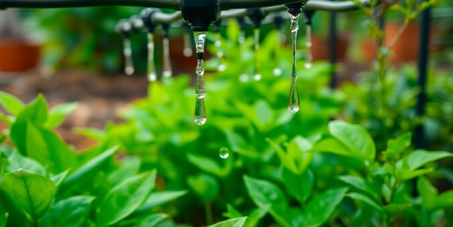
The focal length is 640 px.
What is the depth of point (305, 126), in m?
0.69
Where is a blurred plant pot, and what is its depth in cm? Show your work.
Location: (400, 45)
Opposite edges: (362, 49), (432, 37)
Span in pixels = √((432 - 362)² + (49 - 37)²) = 71 px
True span ≈ 21.6 cm
Depth = focal length · true span / span in pixels = 640 · 21.6 / 71 = 194.7 cm
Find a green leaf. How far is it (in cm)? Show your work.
Location: (26, 117)
Opposite edges: (15, 144), (43, 96)
Span in pixels = √((43 - 15)² + (144 - 96)²) = 56 px
True span ≈ 5.2 cm
Depth = focal length · true span / span in pixels = 640 · 5.2 / 56 = 59.4 cm
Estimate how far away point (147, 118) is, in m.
0.71
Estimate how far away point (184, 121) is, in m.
0.69
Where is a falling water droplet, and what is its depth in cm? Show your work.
Location: (294, 72)
Opposite edges: (294, 111), (295, 16)
Span in pixels = √((295 - 294)² + (111 - 16)²) = 95 px
True span ≈ 7.1 cm
Depth = focal length · true span / span in pixels = 640 · 7.1 / 95 = 47.8 cm
